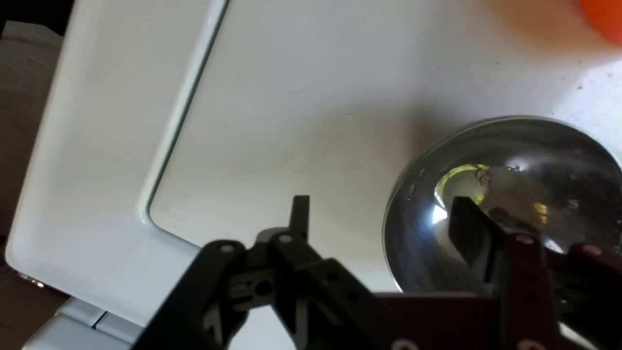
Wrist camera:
Question: In the actual world, point (298, 78) is how far from point (453, 167)? I need it in m.
Answer: About 0.109 m

Question: Could you check which is nearer to the camera, point (98, 298) or point (298, 78)?
Answer: Point (298, 78)

Question: What's the length of the vector from point (98, 298) to point (431, 82)? I need it in m.
Answer: About 0.304 m

Question: Which one is closer to the lens, point (587, 236) or point (431, 82), in this image?
Answer: Point (587, 236)

Question: the camera and point (63, 287) more than 0.1 m apart? (Y/N)
Answer: Y

Question: Is point (453, 167) in excess of 0.4 m from the lens? (Y/N)
Answer: N

Question: What is the Euclidean distance between point (63, 287) and point (517, 239)? I need it in m.
Answer: About 0.327 m

Question: What's the camera depth reading for point (517, 239)? I need it in m.
Answer: About 0.121 m

